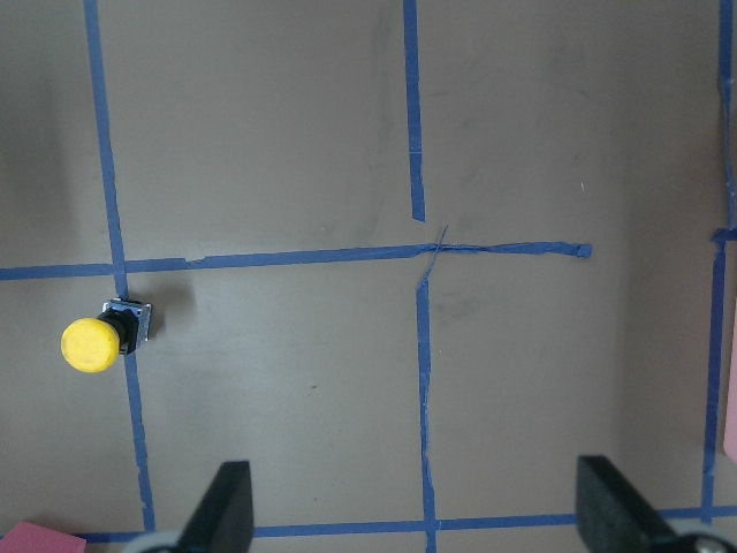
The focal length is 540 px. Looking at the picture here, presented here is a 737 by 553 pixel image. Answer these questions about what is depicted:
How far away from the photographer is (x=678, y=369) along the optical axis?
1.420ft

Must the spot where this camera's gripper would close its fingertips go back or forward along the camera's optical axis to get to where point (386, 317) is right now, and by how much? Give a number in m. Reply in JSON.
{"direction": "forward", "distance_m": 0.271}

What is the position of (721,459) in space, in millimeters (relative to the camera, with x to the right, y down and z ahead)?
(293, 150, 443)

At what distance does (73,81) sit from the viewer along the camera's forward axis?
409 mm

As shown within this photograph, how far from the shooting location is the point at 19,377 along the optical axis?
445 millimetres

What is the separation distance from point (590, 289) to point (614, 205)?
0.223 ft

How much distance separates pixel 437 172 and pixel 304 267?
0.128 m

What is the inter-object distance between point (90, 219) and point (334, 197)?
0.195m

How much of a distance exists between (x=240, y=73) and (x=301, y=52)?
0.049 metres

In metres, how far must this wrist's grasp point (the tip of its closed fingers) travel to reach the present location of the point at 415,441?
0.297

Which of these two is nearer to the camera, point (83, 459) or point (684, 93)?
point (684, 93)

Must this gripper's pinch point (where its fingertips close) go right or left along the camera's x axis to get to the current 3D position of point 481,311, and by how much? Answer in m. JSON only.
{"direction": "right", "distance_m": 0.077}

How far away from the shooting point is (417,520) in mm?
456

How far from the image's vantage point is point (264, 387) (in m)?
0.441

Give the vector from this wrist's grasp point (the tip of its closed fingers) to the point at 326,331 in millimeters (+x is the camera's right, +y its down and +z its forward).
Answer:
(-48, -15, 273)

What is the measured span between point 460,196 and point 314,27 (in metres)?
0.168

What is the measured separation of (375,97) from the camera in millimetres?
407

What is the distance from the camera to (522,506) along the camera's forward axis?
452 millimetres

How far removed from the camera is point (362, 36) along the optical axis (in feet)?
1.314

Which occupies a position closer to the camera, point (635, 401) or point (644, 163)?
point (644, 163)

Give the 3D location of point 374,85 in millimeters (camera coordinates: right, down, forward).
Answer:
(4, -146, 405)

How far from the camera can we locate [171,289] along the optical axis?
0.432 meters

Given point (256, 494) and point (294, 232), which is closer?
point (294, 232)

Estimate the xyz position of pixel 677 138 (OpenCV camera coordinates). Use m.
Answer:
(0.235, -0.107, 0.407)

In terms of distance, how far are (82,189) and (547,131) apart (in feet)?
1.198
